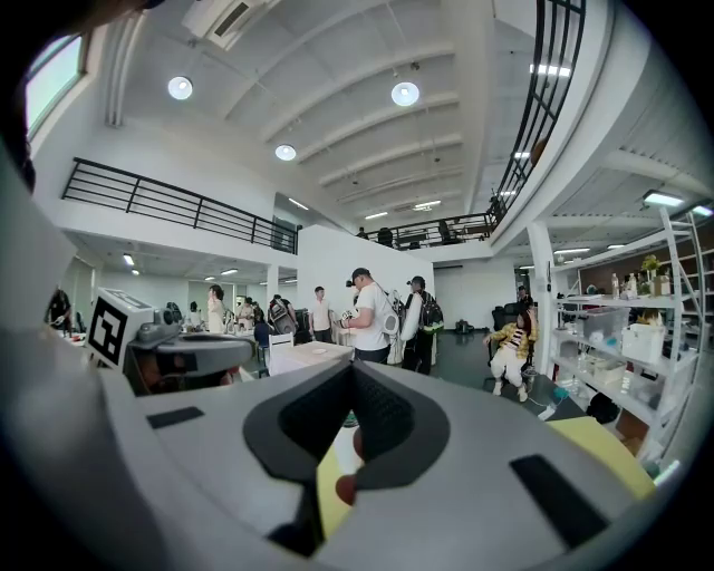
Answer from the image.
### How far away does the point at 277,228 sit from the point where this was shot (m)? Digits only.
5.25

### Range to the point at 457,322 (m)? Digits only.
5.25

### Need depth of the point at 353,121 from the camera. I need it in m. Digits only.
4.00

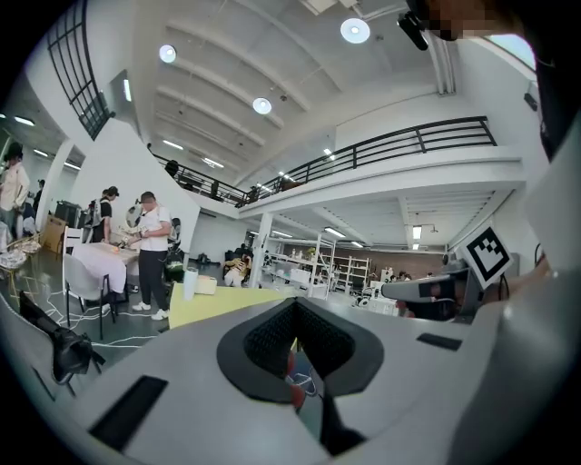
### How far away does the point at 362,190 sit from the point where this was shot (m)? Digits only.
2.06

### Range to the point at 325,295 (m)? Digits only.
2.76

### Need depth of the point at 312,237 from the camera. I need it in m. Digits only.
7.32

